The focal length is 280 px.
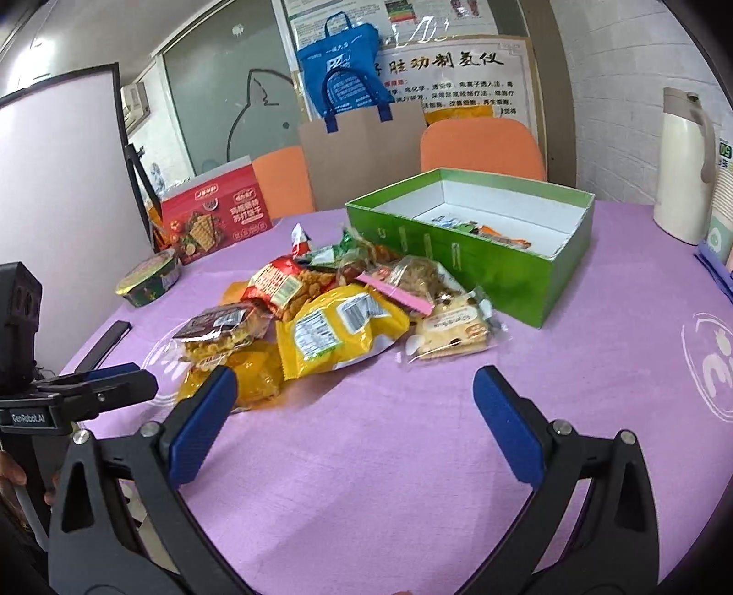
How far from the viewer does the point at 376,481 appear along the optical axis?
0.460 feet

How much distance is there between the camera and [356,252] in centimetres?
29.9

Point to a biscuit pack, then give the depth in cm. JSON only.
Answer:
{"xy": [451, 332], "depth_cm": 21.0}

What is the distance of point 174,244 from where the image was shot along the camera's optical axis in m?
0.51

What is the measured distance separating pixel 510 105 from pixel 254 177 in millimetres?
927

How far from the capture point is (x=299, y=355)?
19.9cm

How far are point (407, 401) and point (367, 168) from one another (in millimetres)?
800

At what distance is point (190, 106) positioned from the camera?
1.14m

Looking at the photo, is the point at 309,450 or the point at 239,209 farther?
the point at 239,209

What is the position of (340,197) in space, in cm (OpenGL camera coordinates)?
(-4.6, 30.5, -91.4)

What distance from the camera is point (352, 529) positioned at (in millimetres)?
116

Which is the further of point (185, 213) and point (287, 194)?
point (287, 194)

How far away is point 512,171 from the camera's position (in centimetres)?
61.7

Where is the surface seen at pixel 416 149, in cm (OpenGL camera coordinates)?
(19.2, 42.4, -77.5)

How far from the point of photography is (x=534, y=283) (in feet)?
0.61

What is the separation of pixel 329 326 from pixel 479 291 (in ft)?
0.44

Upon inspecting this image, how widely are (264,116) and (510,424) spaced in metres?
1.42

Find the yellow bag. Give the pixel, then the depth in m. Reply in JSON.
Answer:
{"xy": [339, 330], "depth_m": 0.218}

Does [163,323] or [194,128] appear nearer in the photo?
[163,323]
